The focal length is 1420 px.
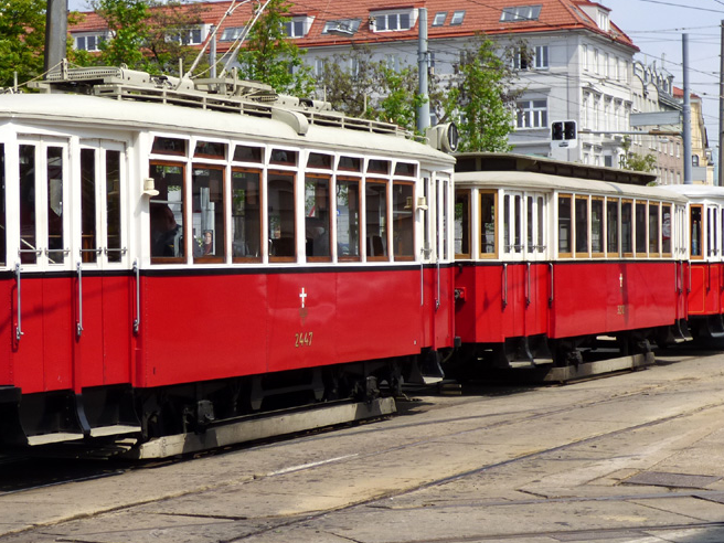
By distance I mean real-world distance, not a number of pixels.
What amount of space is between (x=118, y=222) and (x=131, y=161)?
1.69 ft

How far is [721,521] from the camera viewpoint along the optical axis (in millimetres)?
9346

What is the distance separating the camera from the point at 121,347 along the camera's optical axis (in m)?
11.4

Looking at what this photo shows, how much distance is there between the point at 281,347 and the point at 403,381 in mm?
3231

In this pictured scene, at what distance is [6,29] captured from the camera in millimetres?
35417

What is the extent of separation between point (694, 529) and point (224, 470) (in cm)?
430

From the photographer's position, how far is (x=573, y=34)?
7501 cm

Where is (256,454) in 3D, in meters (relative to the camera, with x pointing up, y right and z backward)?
(-1.67, -0.97, -12.98)

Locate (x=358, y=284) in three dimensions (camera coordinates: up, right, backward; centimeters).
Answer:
(-13, -4, -1478)

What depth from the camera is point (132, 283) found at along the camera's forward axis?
1143cm

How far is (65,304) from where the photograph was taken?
1089 cm

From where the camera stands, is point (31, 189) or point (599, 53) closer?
point (31, 189)

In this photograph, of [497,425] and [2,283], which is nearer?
[2,283]

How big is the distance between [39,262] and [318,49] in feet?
224

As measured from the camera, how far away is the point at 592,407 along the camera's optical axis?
16686 mm

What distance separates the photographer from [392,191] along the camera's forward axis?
15463 millimetres

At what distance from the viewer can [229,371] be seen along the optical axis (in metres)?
12.7

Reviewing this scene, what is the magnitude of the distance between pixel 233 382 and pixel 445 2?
219ft

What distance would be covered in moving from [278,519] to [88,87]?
4.64 meters

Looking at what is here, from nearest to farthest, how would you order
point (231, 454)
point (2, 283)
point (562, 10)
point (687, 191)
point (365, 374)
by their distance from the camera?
point (2, 283), point (231, 454), point (365, 374), point (687, 191), point (562, 10)

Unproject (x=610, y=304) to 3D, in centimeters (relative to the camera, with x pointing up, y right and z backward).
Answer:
(-50, 380, -2182)

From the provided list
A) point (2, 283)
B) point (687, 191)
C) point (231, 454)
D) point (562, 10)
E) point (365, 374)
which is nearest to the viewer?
point (2, 283)

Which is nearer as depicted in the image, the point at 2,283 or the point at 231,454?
the point at 2,283
